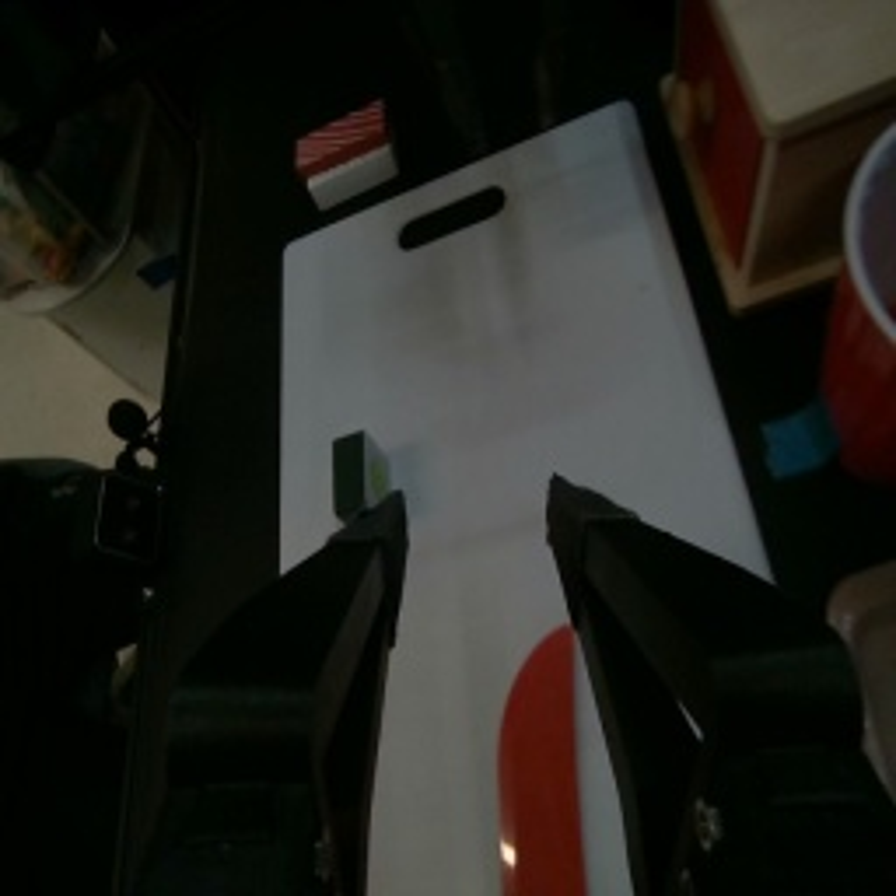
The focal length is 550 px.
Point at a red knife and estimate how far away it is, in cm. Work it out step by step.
Pixel: (561, 754)
Opposite edges: (497, 762), (574, 759)
Size in the image = √((574 - 497)² + (762 - 759)²) = 77 px
Physical size ≈ 3.8 cm
Depth = focal length · physical size / size in the image = 550 · 3.8 / 77 = 27.1 cm
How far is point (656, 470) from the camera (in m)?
0.302
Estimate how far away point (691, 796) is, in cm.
8.0
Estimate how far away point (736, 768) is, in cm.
7.0
